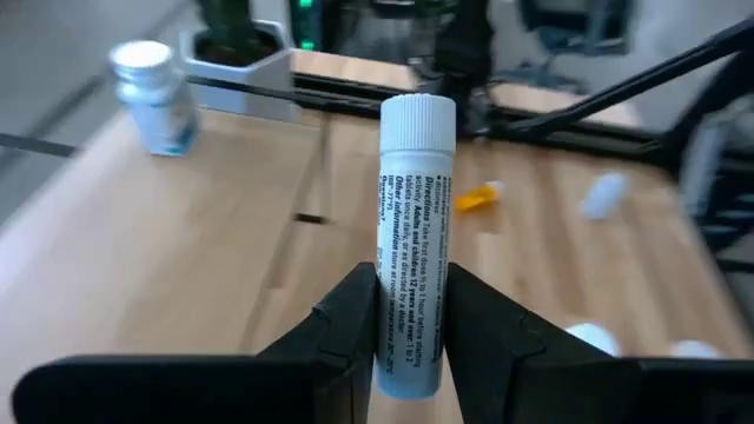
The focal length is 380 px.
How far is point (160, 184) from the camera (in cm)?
31.4
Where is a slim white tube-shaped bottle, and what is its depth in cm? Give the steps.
Location: (412, 224)
Edges: (410, 398), (418, 94)
Size in pixels = √((418 - 410)² + (398 - 94)²) = 304 px
Physical size ≈ 7.4 cm
Distance = focal length × physical size / size in pixels = 380 × 7.4 / 304 = 9.2 cm
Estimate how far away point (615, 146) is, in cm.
63.5
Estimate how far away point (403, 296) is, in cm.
9.2
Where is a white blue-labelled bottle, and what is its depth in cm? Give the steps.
Location: (153, 100)
Edges: (128, 107), (188, 87)
Size in pixels = √((188 - 128)² + (107 - 87)²) = 63 px
Physical size ≈ 4.9 cm
Distance = focal length × physical size / size in pixels = 380 × 4.9 / 63 = 29.6 cm
